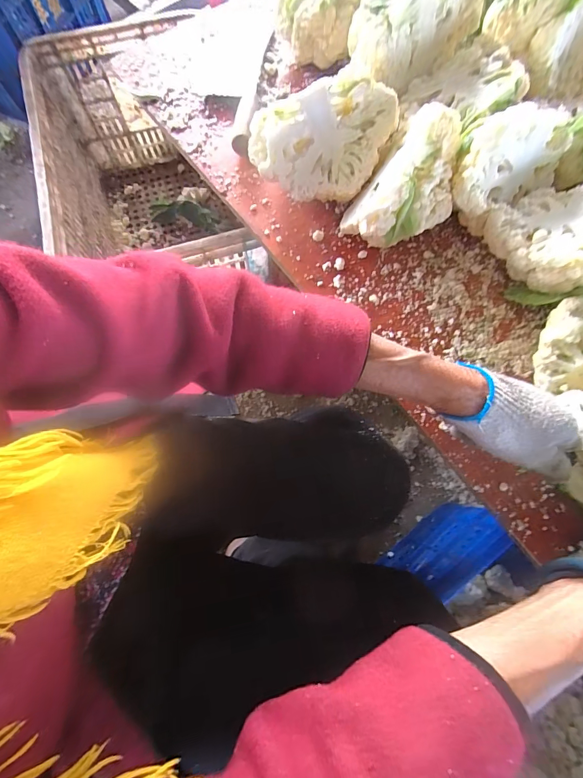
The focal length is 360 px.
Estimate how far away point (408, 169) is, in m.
0.351
